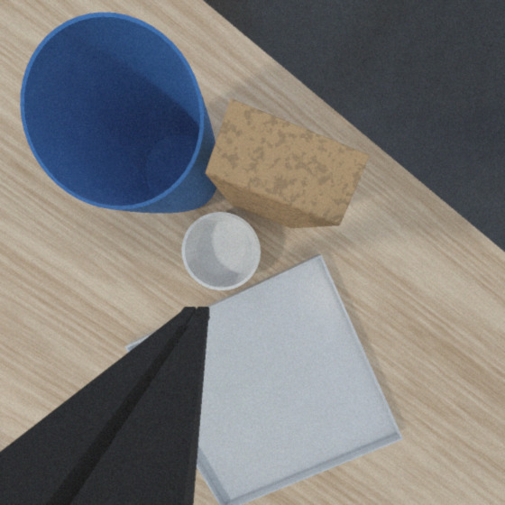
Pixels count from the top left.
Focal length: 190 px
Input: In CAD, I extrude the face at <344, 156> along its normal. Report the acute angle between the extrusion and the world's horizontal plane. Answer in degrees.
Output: Roughly 90 degrees
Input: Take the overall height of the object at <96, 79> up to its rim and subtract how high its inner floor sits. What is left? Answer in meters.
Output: Roughly 0.10 m
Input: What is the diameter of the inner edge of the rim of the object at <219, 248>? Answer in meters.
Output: Roughly 0.07 m
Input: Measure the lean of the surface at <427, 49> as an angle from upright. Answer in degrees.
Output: Roughly 90 degrees
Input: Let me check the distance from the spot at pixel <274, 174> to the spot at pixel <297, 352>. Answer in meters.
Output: Roughly 0.20 m
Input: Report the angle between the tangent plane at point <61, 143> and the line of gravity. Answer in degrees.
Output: Roughly 2 degrees
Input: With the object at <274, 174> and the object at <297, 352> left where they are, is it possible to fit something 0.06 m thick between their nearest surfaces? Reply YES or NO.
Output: NO
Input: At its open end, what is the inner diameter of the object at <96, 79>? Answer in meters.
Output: Roughly 0.09 m
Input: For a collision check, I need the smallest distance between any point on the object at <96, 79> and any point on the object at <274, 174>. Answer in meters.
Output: Roughly 0.01 m
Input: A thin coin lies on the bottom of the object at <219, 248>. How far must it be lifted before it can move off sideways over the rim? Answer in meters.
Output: Roughly 0.02 m
